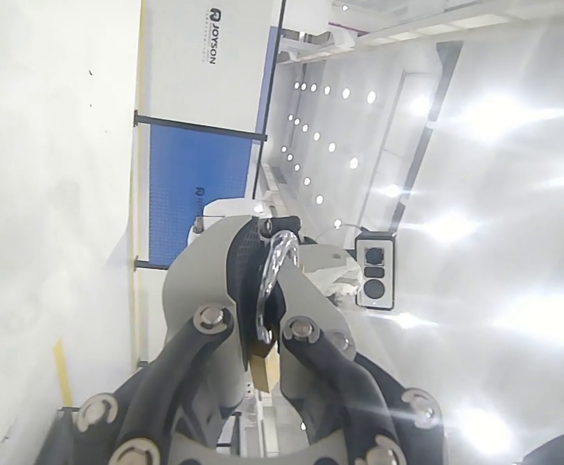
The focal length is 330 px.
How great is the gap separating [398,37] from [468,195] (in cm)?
261.7

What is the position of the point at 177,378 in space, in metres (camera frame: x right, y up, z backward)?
(-0.024, -0.033, -0.073)

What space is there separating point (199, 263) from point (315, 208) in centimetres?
724.1

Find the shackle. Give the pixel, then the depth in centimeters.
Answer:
(274, 267), 11.3 centimeters

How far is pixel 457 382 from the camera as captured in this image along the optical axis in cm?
488.2

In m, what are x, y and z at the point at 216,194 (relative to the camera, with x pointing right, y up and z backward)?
(-0.665, 0.387, -3.373)

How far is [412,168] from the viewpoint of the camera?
17.749 feet

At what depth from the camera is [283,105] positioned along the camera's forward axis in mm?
7818

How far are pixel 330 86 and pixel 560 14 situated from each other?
4068 mm

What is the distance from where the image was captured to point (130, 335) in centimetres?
372.8

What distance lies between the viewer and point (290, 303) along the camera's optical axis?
0.336 feet

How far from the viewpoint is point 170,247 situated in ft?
11.560

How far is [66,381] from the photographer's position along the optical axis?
2140 mm

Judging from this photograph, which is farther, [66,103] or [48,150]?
[66,103]

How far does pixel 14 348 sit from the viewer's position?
29.6 centimetres

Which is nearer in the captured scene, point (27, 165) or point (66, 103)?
point (27, 165)

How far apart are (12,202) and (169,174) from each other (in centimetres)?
311.2

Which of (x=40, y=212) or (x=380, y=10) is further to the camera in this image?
(x=380, y=10)
